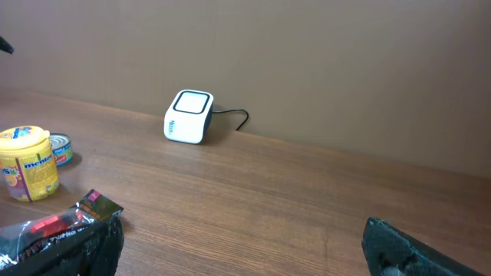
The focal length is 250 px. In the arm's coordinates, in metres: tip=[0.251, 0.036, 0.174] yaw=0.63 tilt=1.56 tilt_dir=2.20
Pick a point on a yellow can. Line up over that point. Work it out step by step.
Yellow can: at (28, 165)
Spot straight below the gripper: below the image
Gap right in the image ≈ -0.265 m
Gap up in the image ≈ 0.199 m
Image right, in the arm's axes = (cos(yaw), sin(yaw)) = (cos(0.63), sin(0.63)) = (0.808, 0.589)
Image up, in the arm's axes = (-sin(yaw), cos(yaw)) = (-0.589, 0.808)
Move = gap right · image right + gap up · image up = -0.265 · (0.808, 0.589) + 0.199 · (-0.589, 0.808) = (-0.331, 0.005) m
Target = tip + move = (0.251, 0.036) + (-0.331, 0.005) = (-0.080, 0.041) m
Distance to move = √((-0.331)² + 0.005²) = 0.331 m
Lined up to begin with (within 0.02 m)? 0.331 ≥ 0.02, so no
